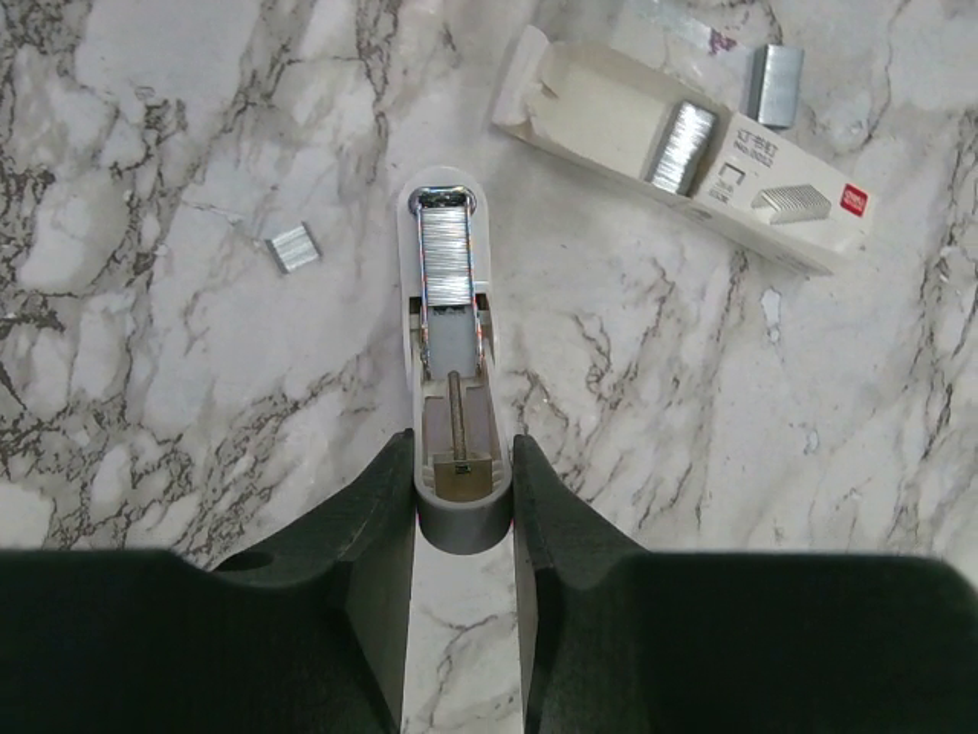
1. Figure out the length of the small white box at x=578, y=100. Answer in m. Round it. Number only.
0.12
2. Estimate the small white box at x=578, y=100's real width, not how big it looks in the image. Answer in m. Round it. Number only.
0.03
3. What distance separates the small white box at x=578, y=100 from the camera (m)? Round it. Number only.
0.18
